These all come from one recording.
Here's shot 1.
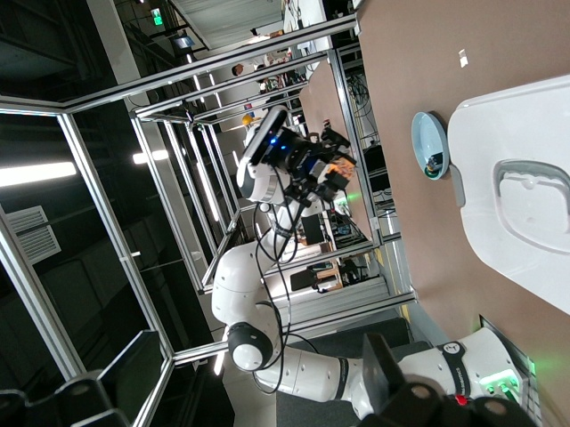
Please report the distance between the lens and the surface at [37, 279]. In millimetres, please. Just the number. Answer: 953
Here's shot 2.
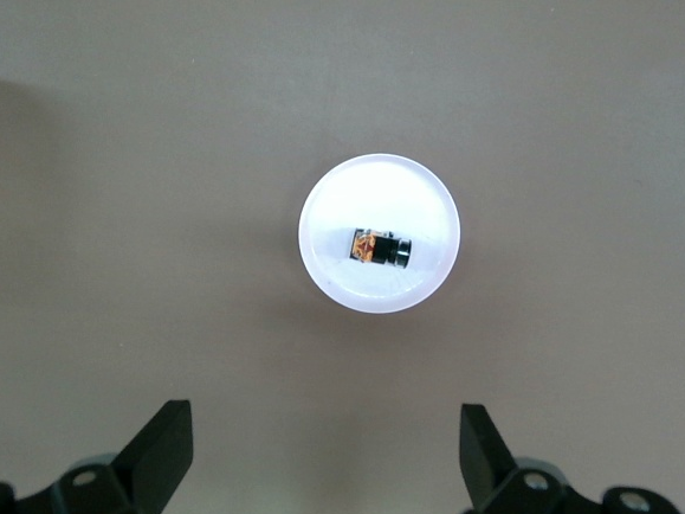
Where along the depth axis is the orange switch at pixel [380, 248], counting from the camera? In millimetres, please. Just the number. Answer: 512
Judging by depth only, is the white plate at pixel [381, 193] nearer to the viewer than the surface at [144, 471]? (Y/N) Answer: N
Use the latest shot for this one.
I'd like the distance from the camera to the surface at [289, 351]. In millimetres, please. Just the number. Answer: 575
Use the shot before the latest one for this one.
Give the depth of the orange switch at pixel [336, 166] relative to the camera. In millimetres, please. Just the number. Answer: 575
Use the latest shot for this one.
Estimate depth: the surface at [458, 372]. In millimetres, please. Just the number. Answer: 576
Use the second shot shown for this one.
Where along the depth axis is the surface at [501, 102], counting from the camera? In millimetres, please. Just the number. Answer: 504
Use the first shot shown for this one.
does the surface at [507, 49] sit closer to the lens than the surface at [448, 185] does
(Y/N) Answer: Y
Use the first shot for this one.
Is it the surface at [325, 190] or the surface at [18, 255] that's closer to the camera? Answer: surface at [325, 190]
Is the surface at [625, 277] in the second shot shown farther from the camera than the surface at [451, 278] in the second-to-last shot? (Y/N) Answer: N
